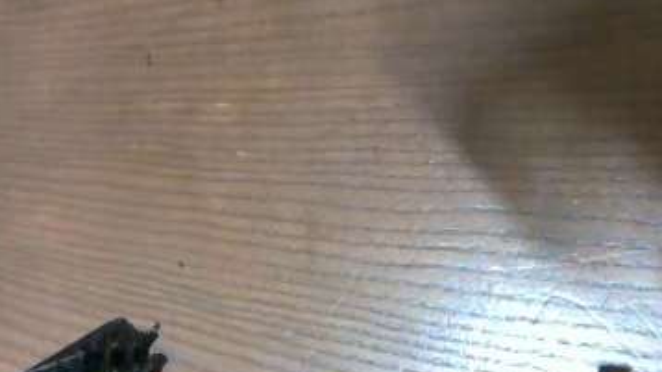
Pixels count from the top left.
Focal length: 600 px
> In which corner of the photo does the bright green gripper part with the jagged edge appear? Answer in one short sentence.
The jagged gripper part is black rather than bright green, and it appears in the bottom-left corner.
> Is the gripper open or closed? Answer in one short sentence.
The gripper looks open, with its visible parts set well apart at the bottom edge of the photo.
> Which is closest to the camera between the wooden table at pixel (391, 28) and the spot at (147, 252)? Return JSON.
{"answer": "wooden table at pixel (391, 28)"}
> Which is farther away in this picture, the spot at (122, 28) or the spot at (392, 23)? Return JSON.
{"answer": "spot at (122, 28)"}
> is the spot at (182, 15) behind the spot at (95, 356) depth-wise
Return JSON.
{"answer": true}
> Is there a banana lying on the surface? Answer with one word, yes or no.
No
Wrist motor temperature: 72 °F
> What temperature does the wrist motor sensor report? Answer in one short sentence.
The wrist motor sensor reports 72 °F.
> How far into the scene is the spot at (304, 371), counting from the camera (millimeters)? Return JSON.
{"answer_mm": 191}
